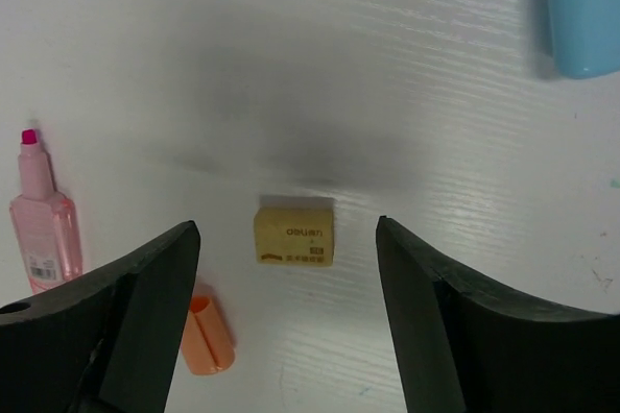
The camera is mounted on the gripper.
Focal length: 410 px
If you want to line up with the pink marker seen at (43, 214), is it a left or a right move?
=> left
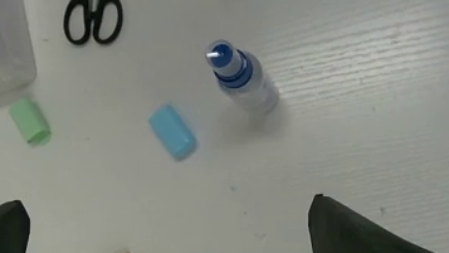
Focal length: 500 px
If you want to line up with the green eraser seen at (27, 115), is it a left or a right move?
=> left
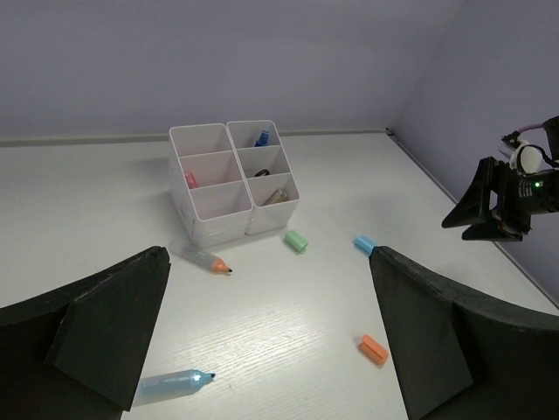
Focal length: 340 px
If you want to line up with the orange marker seen at (369, 347), is it a left or a right move?
=> right
